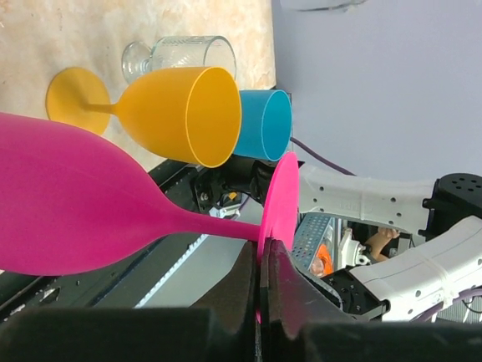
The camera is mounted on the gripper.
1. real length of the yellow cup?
10.5 cm
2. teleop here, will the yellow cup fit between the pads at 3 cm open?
No
